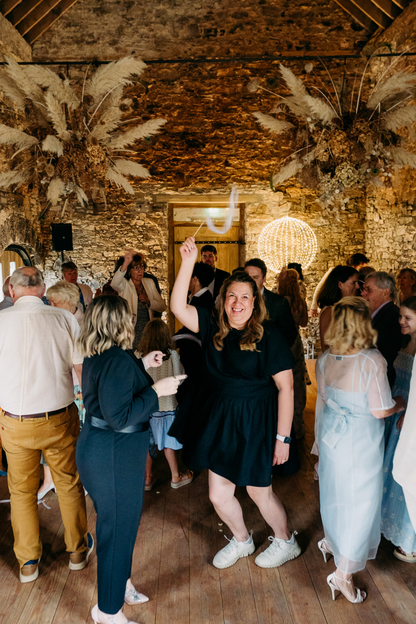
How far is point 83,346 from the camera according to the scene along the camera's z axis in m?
2.05

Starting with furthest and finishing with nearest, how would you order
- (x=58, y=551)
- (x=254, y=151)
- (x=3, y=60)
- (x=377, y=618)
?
(x=254, y=151) → (x=3, y=60) → (x=58, y=551) → (x=377, y=618)

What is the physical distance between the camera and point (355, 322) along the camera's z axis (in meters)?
2.36

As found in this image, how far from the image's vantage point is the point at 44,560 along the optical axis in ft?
9.04

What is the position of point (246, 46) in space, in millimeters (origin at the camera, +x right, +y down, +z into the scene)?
(625, -4301, 7445)

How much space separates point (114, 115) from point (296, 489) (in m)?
3.27

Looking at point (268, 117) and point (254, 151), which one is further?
point (254, 151)

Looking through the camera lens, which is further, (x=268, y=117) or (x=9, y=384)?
(x=268, y=117)

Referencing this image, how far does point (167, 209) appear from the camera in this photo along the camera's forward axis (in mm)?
7846

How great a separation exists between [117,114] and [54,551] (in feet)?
10.5

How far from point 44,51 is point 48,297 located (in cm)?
594

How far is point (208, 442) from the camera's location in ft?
8.25

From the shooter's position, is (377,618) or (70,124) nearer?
(377,618)

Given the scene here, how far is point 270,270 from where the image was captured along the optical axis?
7774mm

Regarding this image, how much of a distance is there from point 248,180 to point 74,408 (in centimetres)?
600

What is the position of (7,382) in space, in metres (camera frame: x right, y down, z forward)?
(-1.03, 0.36, 2.43)

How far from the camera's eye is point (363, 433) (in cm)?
240

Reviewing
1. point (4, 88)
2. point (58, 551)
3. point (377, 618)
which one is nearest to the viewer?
point (377, 618)

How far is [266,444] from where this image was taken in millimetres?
2500

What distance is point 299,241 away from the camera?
767 cm

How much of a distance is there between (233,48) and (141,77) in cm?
157

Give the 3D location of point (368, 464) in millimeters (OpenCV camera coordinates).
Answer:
(802, 760, 2408)

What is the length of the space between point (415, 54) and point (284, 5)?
3.79 m
